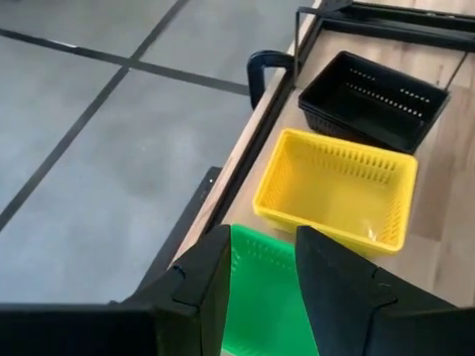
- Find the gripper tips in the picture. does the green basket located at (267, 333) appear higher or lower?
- In the picture, the green basket located at (267, 333) appears lower than the gripper tips.
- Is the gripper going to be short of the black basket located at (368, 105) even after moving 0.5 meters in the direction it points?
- No.
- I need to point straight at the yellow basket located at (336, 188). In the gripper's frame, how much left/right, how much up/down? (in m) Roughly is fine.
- To line the gripper up with the yellow basket located at (336, 188) in its own frame, it should move 0.11 meters to the right and 0.09 meters down.
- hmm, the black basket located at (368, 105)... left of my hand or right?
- Going by the photo, right.
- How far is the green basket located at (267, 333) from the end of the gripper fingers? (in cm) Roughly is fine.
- The green basket located at (267, 333) is 28 centimeters away.
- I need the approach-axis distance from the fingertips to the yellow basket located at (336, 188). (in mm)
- I'd say 297 millimeters.
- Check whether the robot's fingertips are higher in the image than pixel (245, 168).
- No.
